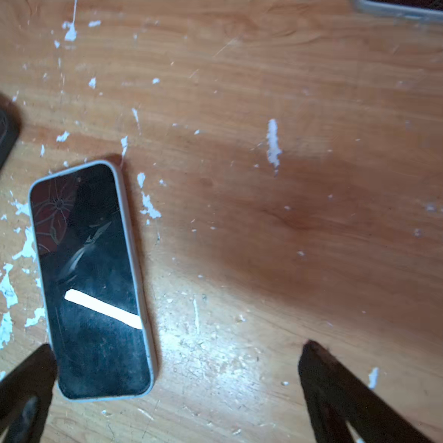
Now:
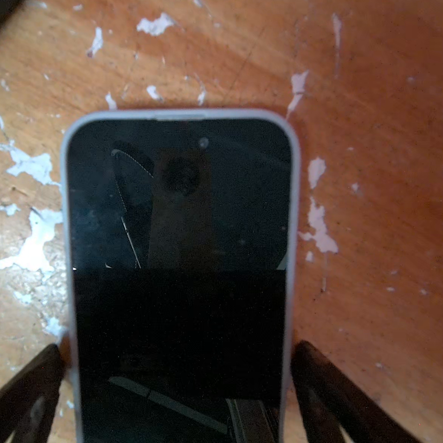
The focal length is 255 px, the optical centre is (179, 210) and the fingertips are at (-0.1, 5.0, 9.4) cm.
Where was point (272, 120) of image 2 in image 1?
[103, 163]
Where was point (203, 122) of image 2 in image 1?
[78, 171]
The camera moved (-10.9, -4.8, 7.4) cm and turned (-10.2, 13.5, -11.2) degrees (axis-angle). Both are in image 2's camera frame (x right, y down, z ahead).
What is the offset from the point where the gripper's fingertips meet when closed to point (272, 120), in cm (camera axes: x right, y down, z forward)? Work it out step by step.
Match in image 1: (103, 163)
Lens distortion: small
With the camera's turn undone = (103, 163) rotated by (10.2, -13.5, 11.2) degrees = (42, 83)
Shift in x = 42 - 272 = -230 px
Pixels from centre = 42 - 179 = -137 px
Depth = (focal length * move right - pixels from centre * move ahead) / shift = (255 * (-10.9) - (-137) * 7.4) / (-230) = (-2779.5 - (-1013.8)) / (-230) = -1765.7 / (-230) = 7.7 cm
Right of the camera: about 2.8 cm
Down from the camera: about -2.5 cm
From the fingertips = (right, down, depth) - fingertips = (2.8, -2.5, 7.7) - (-0.1, 5.0, 9.4) = (2.9, -7.5, -1.7) cm
Between the fingers? no
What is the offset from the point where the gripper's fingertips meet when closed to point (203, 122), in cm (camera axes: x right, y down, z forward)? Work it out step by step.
Match in image 1: (78, 171)
Lens distortion: small
With the camera's turn undone = (78, 171) rotated by (10.2, -13.5, 11.2) degrees = (8, 84)
Shift in x = 8 - 203 = -195 px
Pixels from centre = 8 - 179 = -171 px
Depth = (focal length * move right - pixels from centre * move ahead) / shift = (255 * (-10.9) - (-171) * 7.4) / (-195) = (-2779.5 - (-1265.4)) / (-195) = -1514.1 / (-195) = 7.8 cm
Right of the camera: about 0.7 cm
Down from the camera: about -2.5 cm
From the fingertips = (right, down, depth) - fingertips = (0.7, -2.5, 7.8) - (-0.1, 5.0, 9.4) = (0.8, -7.5, -1.6) cm
Between the fingers? no
